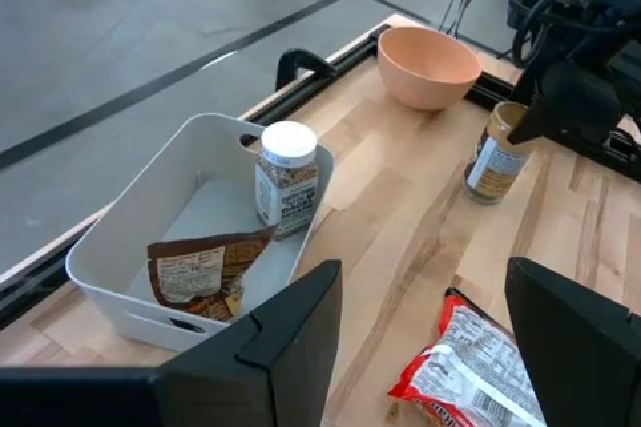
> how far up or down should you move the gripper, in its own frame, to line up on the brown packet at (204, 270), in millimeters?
84 millimeters down.
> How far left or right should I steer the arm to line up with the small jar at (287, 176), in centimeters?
9.3 centimeters left.
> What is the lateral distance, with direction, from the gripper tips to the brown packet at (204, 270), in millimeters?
131 millimeters left.
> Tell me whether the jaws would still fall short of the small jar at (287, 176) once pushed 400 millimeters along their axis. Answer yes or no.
No.
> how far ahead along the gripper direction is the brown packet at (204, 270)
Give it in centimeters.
Approx. 15.3 centimeters.
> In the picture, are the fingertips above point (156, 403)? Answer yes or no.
Yes.
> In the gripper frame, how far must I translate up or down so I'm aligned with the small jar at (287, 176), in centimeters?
4.7 centimeters down.
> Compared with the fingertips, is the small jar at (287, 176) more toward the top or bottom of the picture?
Top.
